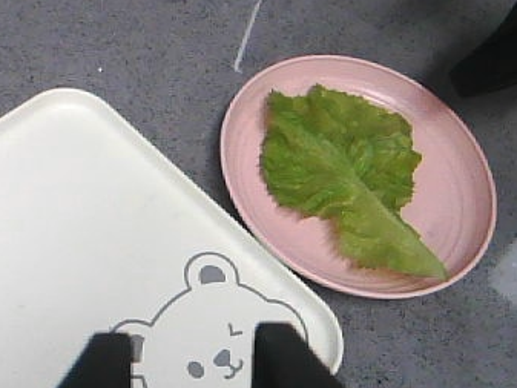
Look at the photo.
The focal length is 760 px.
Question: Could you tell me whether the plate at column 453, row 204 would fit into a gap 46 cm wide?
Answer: yes

